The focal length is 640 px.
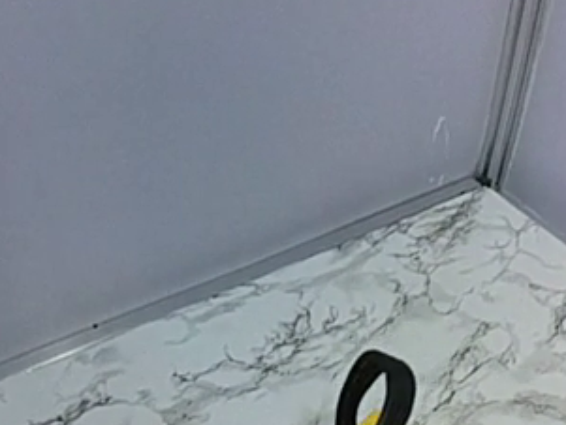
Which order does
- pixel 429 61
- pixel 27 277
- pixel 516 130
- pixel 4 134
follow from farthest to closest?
1. pixel 516 130
2. pixel 429 61
3. pixel 27 277
4. pixel 4 134

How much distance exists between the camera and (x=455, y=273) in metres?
0.66

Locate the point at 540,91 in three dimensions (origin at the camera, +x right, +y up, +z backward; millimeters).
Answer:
(316, 152, -730)

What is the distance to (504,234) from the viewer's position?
0.71m

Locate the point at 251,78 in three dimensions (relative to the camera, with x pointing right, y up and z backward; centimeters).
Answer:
(-2.9, 12.0, -55.9)

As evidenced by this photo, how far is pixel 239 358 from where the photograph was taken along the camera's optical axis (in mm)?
569

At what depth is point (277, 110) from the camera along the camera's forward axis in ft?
1.95

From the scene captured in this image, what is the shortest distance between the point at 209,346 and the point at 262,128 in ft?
0.69

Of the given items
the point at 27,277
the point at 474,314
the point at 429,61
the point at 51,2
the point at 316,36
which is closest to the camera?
the point at 51,2

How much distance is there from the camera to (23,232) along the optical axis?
513mm

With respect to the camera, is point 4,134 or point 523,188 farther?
point 523,188

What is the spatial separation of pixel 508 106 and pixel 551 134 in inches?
2.63

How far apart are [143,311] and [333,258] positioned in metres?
0.21

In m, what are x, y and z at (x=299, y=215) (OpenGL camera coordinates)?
(0.018, -0.003, -0.686)

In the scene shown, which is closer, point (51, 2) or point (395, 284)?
point (51, 2)

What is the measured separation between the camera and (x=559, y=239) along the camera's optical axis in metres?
0.77

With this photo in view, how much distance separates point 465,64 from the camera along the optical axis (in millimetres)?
703

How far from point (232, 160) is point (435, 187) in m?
0.31

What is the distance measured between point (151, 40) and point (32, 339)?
0.997 ft

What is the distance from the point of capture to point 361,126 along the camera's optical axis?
66.7cm

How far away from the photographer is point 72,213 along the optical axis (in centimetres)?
53.2

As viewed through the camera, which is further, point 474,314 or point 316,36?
point 474,314

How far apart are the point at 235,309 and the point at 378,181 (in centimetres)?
23.2
